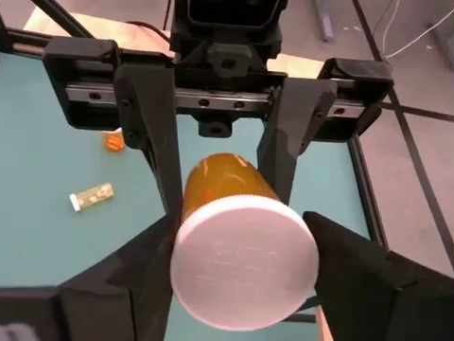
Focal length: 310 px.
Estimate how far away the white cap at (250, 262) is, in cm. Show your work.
Real span ≈ 4.2 cm
Edge pixels: (171, 262), (318, 262)
Apparent span = 318 - 171 = 147 px
Depth = focal length · real span / apparent span = 310 · 4.2 / 147 = 8.9 cm
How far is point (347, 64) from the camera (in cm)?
15.7
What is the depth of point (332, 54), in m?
2.337
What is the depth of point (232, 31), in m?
0.160
